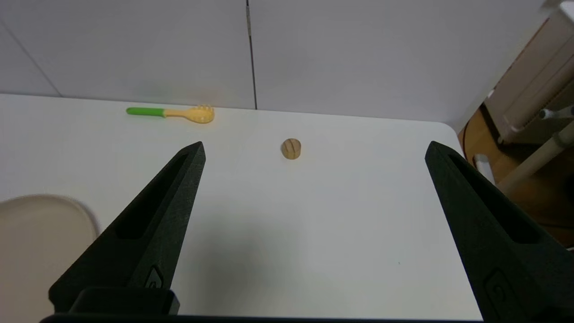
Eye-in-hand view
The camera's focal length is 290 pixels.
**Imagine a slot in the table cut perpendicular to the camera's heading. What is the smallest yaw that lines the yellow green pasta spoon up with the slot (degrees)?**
2°

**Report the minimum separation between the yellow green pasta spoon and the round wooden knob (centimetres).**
14.7 cm

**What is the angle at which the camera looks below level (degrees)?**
54°

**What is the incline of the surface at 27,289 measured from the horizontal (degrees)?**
1°

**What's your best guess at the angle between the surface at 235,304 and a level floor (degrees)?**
0°

